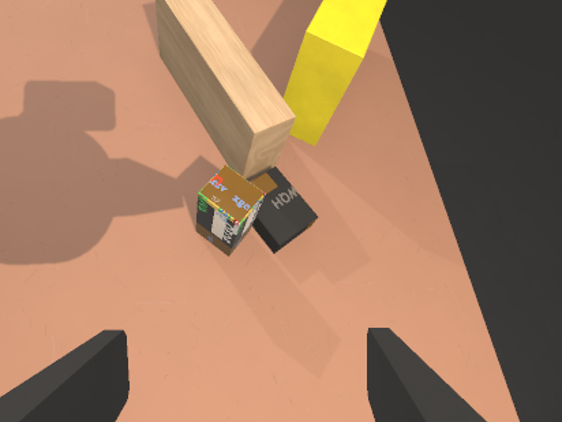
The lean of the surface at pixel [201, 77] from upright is 0 deg.
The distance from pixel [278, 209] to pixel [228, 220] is 8 cm.
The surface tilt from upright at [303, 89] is 0 deg.
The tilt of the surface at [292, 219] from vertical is 90 deg.
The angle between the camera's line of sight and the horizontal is 63 deg.
